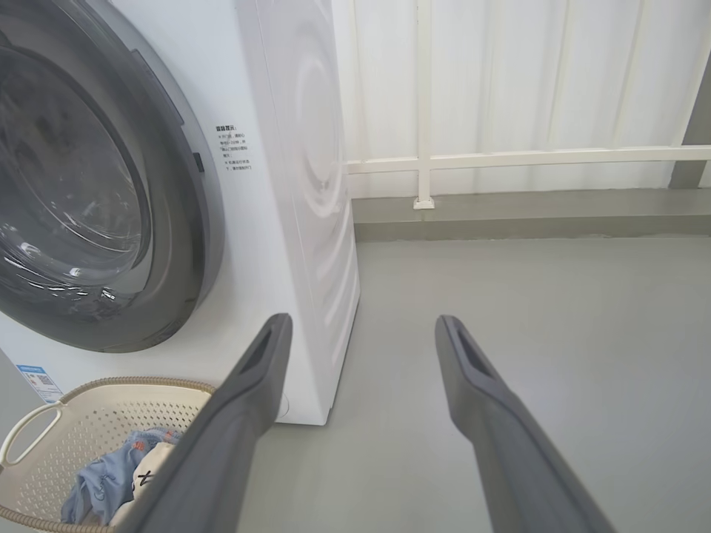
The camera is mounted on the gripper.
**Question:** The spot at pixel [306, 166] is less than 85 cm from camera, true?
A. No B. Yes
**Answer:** B

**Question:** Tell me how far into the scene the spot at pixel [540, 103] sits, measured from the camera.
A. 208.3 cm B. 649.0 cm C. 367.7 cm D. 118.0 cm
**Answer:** D

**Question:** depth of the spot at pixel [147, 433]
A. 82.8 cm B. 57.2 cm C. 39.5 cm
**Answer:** B

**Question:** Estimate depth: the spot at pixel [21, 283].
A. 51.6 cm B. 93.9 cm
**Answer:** A

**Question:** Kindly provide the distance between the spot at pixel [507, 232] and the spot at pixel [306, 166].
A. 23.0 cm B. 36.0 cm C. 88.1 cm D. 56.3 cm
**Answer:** C

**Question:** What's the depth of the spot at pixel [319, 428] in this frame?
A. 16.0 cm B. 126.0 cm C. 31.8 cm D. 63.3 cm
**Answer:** D

